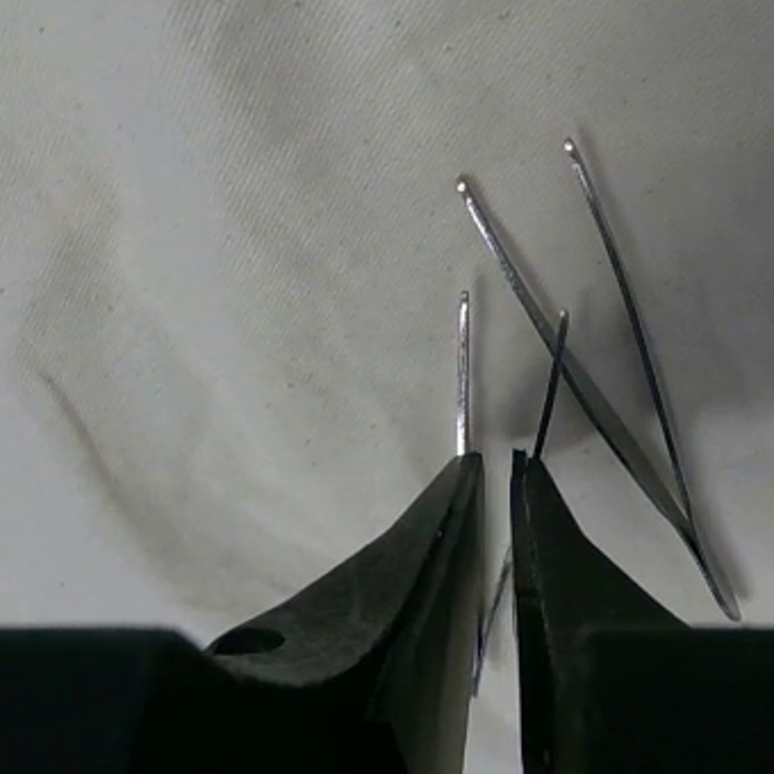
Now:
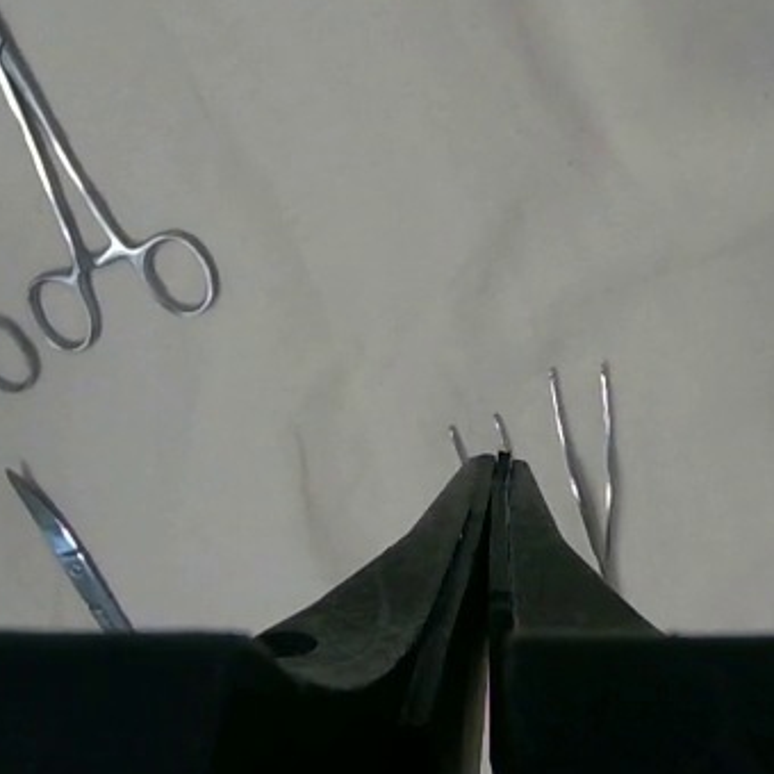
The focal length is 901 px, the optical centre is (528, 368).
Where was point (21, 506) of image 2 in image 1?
out of view
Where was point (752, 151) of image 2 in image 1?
out of view
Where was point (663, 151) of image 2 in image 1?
out of view
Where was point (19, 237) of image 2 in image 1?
out of view
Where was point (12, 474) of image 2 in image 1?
out of view
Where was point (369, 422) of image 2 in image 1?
[172, 333]
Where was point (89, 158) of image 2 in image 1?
out of view
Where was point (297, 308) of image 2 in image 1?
out of view
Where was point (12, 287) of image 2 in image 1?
out of view
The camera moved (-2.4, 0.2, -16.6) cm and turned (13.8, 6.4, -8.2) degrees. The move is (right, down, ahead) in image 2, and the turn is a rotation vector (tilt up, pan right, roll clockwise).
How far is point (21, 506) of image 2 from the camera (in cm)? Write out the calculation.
Same point in image 1: out of view, so can't triangulate
Depth ≈ 34.0 cm
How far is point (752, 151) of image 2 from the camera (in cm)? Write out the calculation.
Same point in image 1: out of view, so can't triangulate
Depth ≈ 26.5 cm
